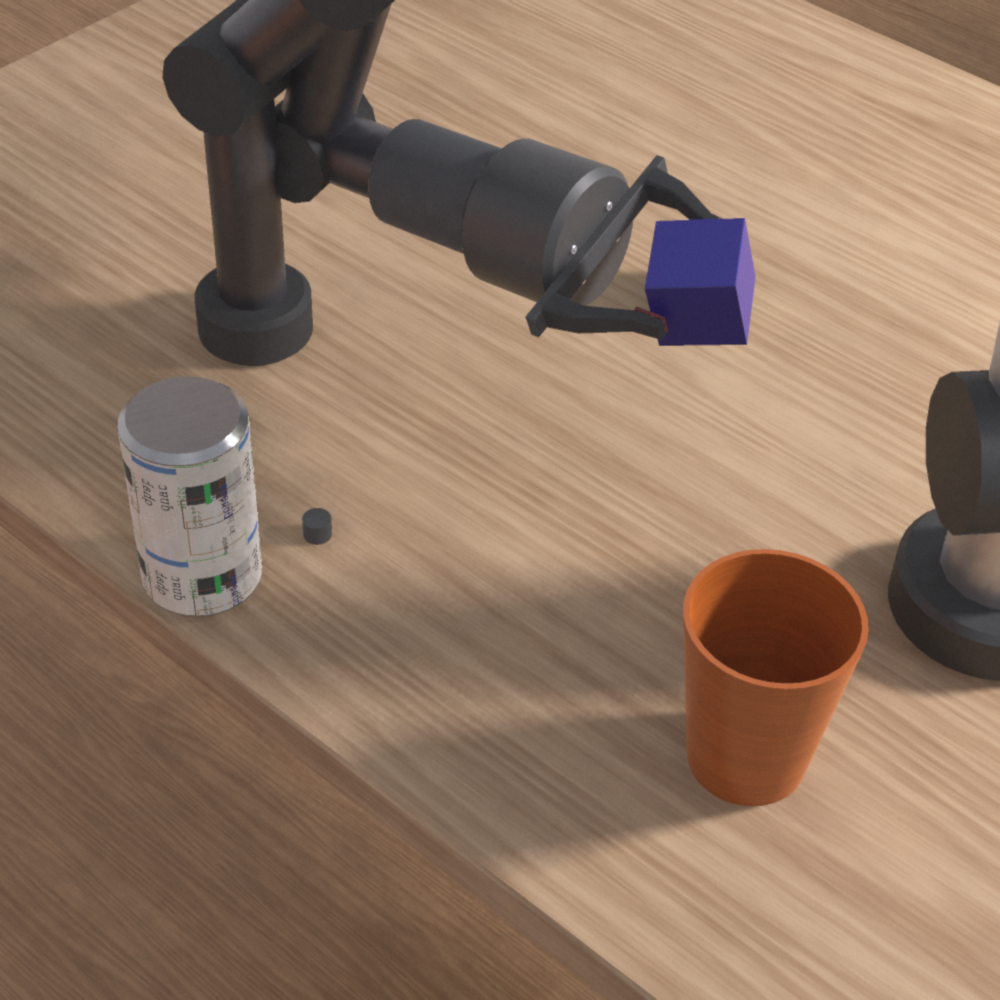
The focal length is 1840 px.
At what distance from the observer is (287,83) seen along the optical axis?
1.04m

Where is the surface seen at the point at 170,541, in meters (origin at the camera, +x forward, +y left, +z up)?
(0.954, 0.171, -0.022)

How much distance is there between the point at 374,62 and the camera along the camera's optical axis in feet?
4.57

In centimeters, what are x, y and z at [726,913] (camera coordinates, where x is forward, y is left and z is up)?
(87.9, -10.8, -19.8)

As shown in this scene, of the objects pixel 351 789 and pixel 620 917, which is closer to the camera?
pixel 620 917

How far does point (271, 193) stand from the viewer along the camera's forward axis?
1.08m

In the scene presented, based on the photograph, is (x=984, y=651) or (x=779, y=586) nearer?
(x=779, y=586)

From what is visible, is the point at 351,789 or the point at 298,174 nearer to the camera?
the point at 351,789

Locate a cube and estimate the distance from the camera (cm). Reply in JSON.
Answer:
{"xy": [701, 281], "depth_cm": 92.9}

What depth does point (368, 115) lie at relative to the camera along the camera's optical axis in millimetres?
1096

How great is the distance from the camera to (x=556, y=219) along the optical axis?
96.1cm

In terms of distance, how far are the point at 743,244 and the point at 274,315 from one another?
321mm

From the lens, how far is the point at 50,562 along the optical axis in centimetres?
105.8

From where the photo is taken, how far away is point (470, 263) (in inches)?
39.60

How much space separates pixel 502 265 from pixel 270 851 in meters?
1.05

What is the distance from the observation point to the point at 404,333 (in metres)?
1.17

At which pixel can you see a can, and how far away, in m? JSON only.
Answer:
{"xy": [192, 494], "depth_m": 0.929}

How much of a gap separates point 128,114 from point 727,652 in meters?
0.66

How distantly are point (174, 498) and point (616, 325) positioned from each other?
0.800 feet
